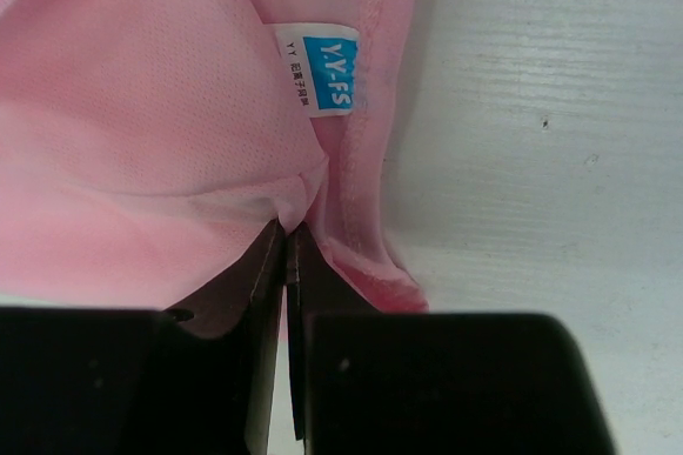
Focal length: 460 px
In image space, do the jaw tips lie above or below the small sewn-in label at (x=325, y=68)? Below
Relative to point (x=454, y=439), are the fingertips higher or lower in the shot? Higher
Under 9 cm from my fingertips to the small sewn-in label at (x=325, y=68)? Yes
